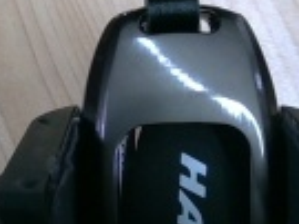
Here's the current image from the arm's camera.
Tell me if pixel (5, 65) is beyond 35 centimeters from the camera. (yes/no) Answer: no
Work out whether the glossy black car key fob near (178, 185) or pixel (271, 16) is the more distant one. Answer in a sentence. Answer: Pixel (271, 16) is the farther one.
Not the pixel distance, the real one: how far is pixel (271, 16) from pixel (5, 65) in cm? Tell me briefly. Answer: Just about 9.5 centimeters.
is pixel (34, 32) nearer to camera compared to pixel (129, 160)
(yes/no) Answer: no
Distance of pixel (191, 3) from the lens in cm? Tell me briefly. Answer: 8.9 centimeters or so.
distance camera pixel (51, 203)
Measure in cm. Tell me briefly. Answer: About 7.1 centimeters from the camera.
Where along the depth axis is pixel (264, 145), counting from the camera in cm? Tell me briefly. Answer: Looks like 8.4 centimeters.
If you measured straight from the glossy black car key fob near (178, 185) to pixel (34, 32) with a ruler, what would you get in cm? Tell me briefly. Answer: Straight line: 10.6 centimeters.
